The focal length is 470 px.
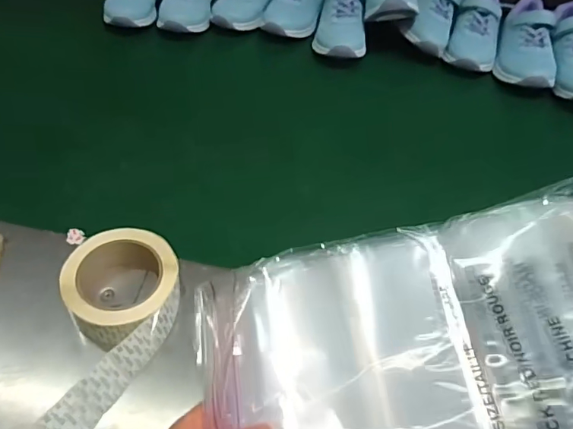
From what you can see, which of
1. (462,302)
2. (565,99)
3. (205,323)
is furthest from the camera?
(565,99)

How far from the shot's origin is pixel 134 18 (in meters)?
0.811

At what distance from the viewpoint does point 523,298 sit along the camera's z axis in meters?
0.320

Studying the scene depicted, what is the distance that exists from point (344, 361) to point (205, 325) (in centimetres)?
11.9

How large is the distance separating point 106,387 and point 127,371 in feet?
0.073

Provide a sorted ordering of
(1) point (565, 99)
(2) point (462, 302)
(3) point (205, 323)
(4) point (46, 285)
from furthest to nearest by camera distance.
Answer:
(1) point (565, 99) → (4) point (46, 285) → (3) point (205, 323) → (2) point (462, 302)

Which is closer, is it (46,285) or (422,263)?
(422,263)

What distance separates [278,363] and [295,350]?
0.61 inches

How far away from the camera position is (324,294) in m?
0.356

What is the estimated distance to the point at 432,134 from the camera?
2.942ft

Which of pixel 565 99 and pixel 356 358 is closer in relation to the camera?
pixel 356 358

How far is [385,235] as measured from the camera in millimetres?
362

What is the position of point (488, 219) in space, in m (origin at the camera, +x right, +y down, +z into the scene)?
(0.141, 0.004, 0.342)

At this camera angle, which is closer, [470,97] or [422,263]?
[422,263]

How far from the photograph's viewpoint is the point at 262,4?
0.876m

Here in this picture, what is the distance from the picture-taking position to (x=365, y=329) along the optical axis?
341mm

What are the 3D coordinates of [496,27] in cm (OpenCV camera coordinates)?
(37.9, -34.0, 88.4)

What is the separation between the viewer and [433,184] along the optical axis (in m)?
0.901

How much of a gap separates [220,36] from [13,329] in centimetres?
63.7

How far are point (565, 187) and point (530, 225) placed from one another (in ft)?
0.110

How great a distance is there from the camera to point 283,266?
0.371 metres

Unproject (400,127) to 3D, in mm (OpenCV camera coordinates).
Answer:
(211, -165, 906)

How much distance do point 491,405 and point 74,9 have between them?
0.921 metres
